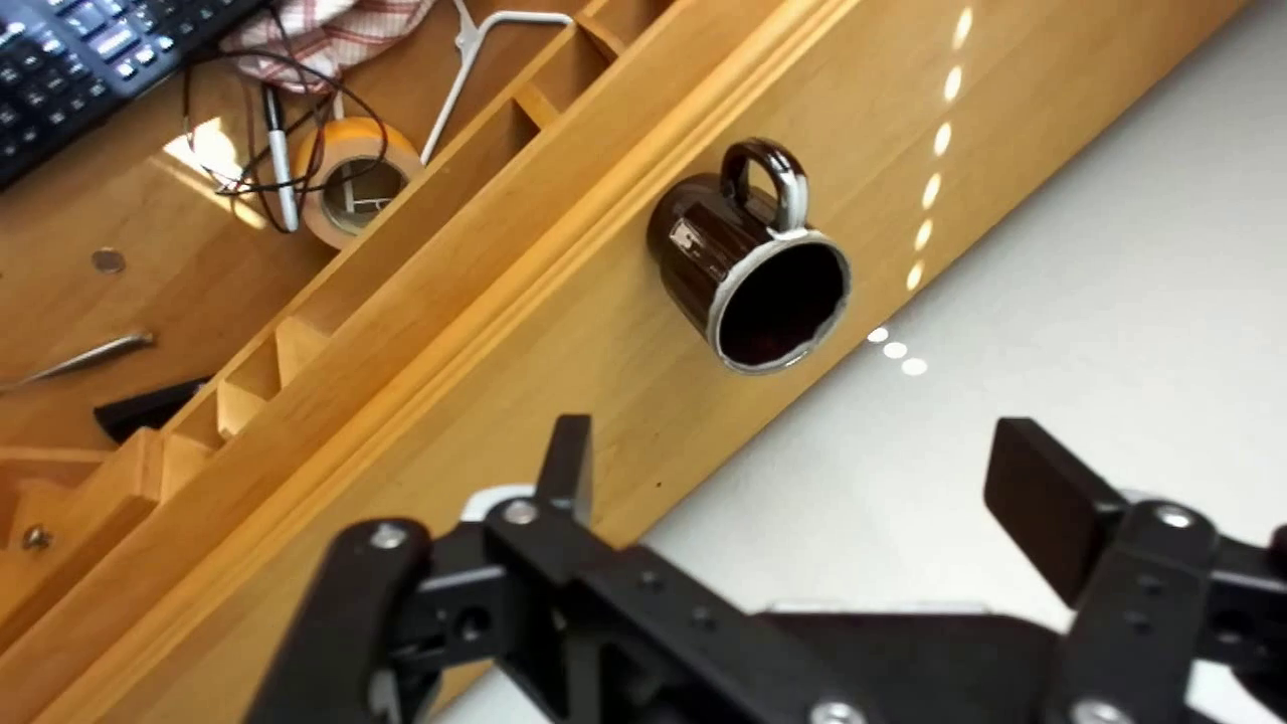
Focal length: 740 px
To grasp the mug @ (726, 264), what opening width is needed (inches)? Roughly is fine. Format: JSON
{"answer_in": 3}

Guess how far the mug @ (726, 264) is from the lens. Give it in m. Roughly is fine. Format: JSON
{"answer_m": 0.33}

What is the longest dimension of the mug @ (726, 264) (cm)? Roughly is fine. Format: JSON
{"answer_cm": 10}

